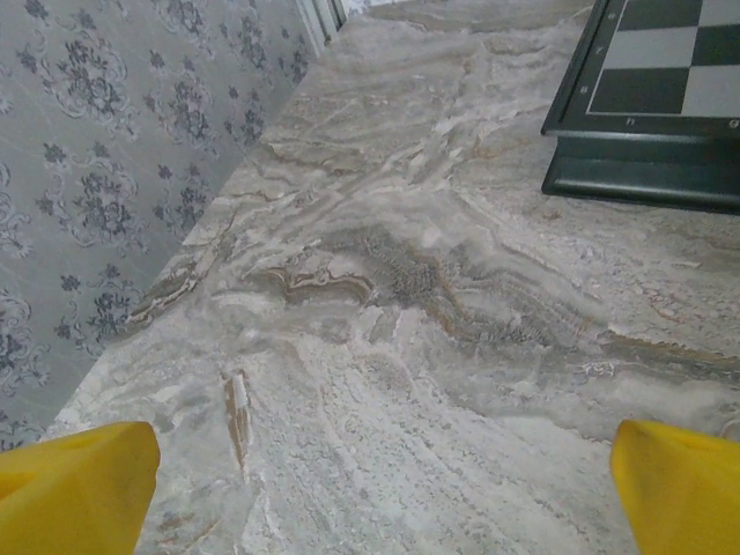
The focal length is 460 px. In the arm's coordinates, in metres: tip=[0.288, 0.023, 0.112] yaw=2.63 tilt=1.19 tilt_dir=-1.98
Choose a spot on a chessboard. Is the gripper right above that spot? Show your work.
Chessboard: at (643, 118)
Spot straight below the gripper: (447, 547)
Offset right in the picture ≈ 0.114 m
Offset up in the picture ≈ 0.162 m
Picture right, in the arm's axes = (cos(yaw), sin(yaw)) = (cos(2.63), sin(2.63)) = (-0.872, 0.490)
Picture up, in the arm's axes = (-sin(yaw), cos(yaw)) = (-0.490, -0.872)
Move = offset right * picture right + offset up * picture up = 0.114 * (-0.872, 0.490) + 0.162 * (-0.490, -0.872) = (-0.179, -0.085) m
Target = tip + move = (0.288, 0.023) + (-0.179, -0.085) = (0.109, -0.062) m
Length of the move = sqrt((-0.179)^2 + (-0.085)^2) = 0.198 m
Lined up (within 0.02 m)? 0.198 >= 0.02, so no
